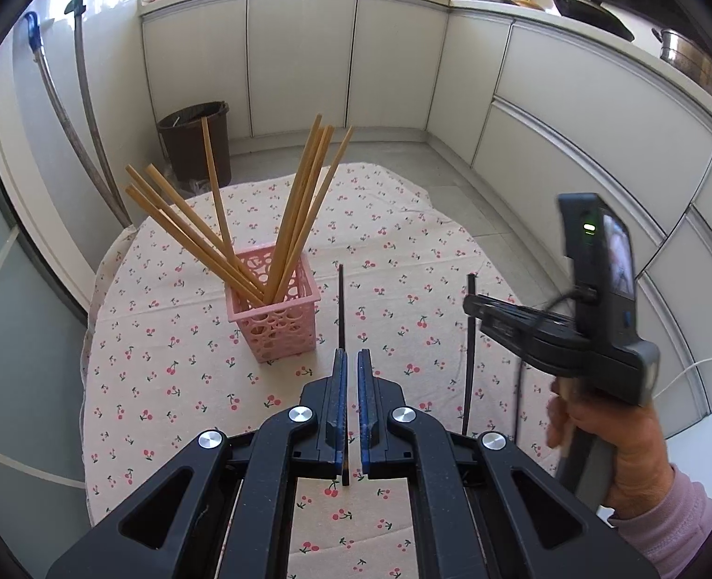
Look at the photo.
Pixel (359, 134) appears at a camera distance of one hundred sixteen centimetres.
The estimated depth of the basket located at (279, 319) from the camera is twenty-four centimetres.
The photo places the table located at (121, 403) at a depth of twenty-three centimetres.
The real-world distance between the table located at (121, 403) and the basket located at (279, 319) is approximately twenty-three centimetres.
Relative to the camera, pixel (209, 417) sits at a depth of twenty-four centimetres.
By my estimate, pixel (238, 295) is twenty-four centimetres from the camera.
Checking pixel (441, 456) against pixel (432, 226), the one with less depth is pixel (441, 456).
The camera depth at pixel (589, 370) is ten centimetres.
